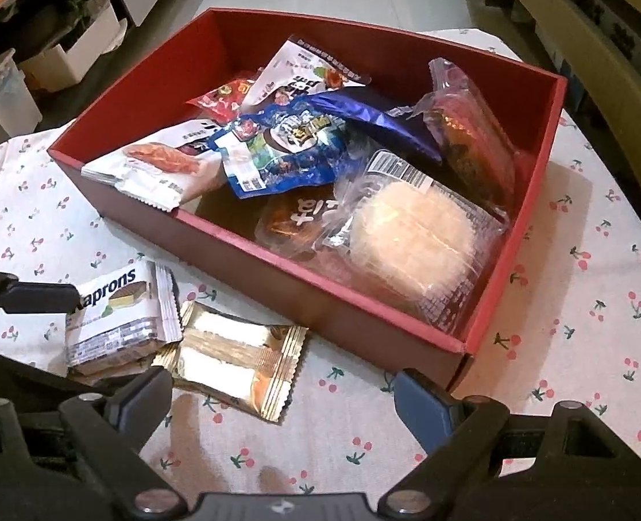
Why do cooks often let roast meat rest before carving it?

Resting helps the meat hold on to its juices when it is cut.

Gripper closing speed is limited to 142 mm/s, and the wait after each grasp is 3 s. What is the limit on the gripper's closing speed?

142 mm/s

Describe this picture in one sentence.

A robot gripper's dark jaws reach over a table with a cherry-patterned cloth, where a red box holds assorted packaged snacks and two more packets lie beside it.

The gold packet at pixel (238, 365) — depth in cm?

Its depth is about 21.2 cm.

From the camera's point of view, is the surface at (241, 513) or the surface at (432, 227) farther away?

The surface at (432, 227) is more distant.

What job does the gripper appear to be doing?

Sorting or packing wrapped snacks

